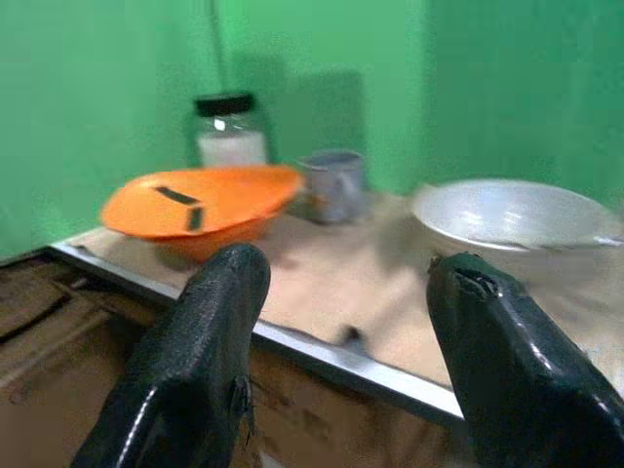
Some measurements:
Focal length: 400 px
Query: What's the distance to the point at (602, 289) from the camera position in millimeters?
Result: It's 316 mm away.
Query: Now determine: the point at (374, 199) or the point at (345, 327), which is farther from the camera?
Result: The point at (374, 199) is more distant.
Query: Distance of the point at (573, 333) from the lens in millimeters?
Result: Around 277 mm.
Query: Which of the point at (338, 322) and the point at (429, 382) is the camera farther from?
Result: The point at (338, 322) lies farther out.
